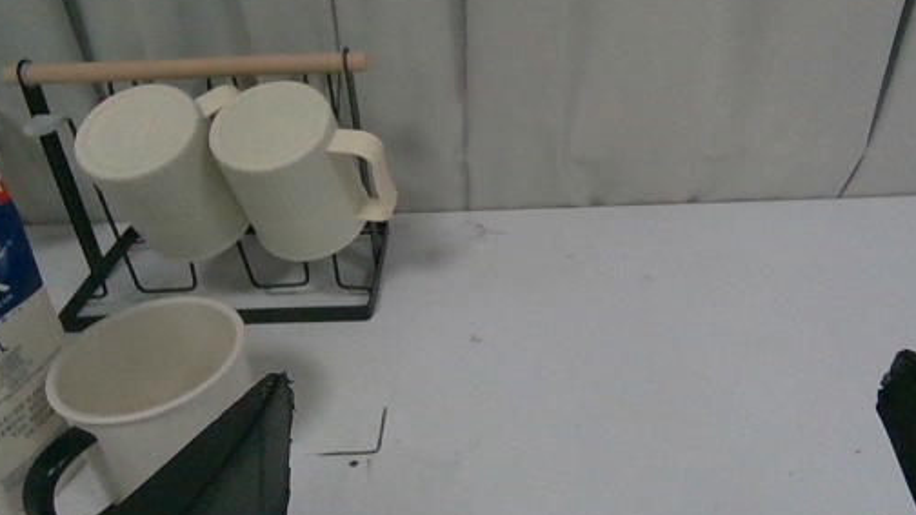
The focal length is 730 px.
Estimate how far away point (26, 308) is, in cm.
34.1
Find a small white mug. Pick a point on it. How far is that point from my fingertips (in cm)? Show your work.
Where the fingertips would meet: at (556, 377), depth: about 10.0 cm
Small white mug: at (282, 150), depth: about 42.6 cm
Forward = object depth - fingertip depth = 42.6 - 10.0 = 32.6 cm
Right of the fingertips: about -13.5 cm
Down from the fingertips: about -6.0 cm
Total distance = sqrt(forward^2 + right^2 + down^2) = sqrt(32.6^2 + (-13.5)^2 + (-6.0)^2) = 35.8 cm
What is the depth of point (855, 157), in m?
0.62
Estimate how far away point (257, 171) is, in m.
0.42
